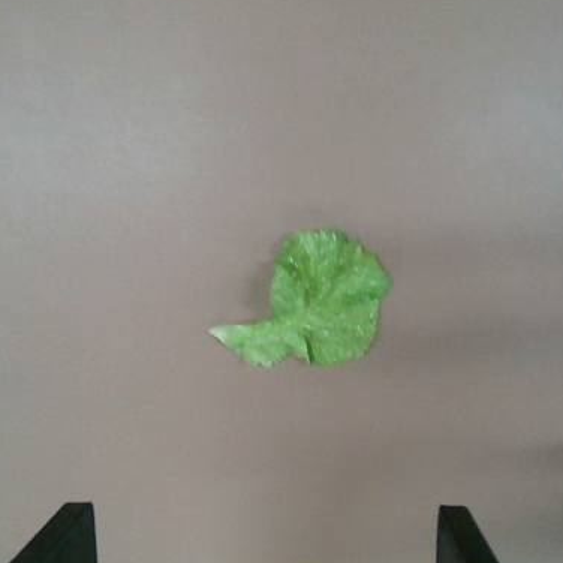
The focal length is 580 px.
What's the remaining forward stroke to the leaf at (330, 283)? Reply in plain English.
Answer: Estimated 15.1 inches.
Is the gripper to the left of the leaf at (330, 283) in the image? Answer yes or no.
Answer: yes
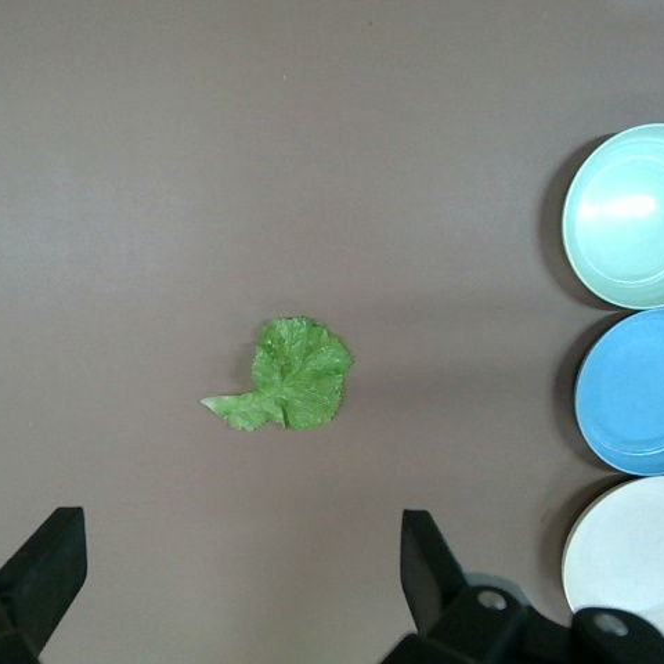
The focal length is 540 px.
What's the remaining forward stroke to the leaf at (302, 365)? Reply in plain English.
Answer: Estimated 17.2 inches.
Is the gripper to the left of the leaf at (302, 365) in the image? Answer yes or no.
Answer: yes
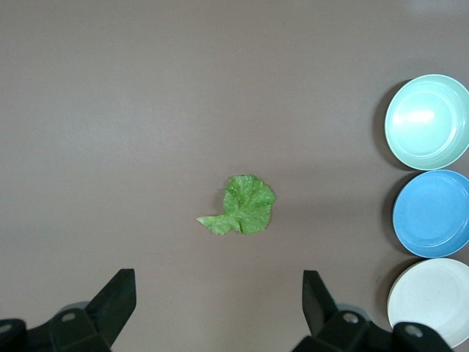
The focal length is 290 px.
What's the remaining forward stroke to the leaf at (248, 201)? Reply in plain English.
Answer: Estimated 17.4 inches.
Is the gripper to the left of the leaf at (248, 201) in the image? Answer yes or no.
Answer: yes
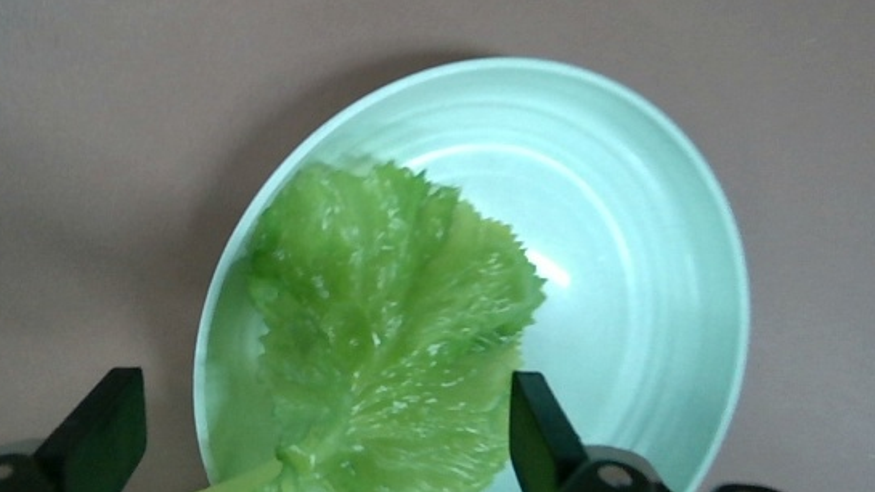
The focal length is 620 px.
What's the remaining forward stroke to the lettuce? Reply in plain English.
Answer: Estimated 0.7 inches.
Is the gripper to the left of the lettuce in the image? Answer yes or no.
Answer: yes
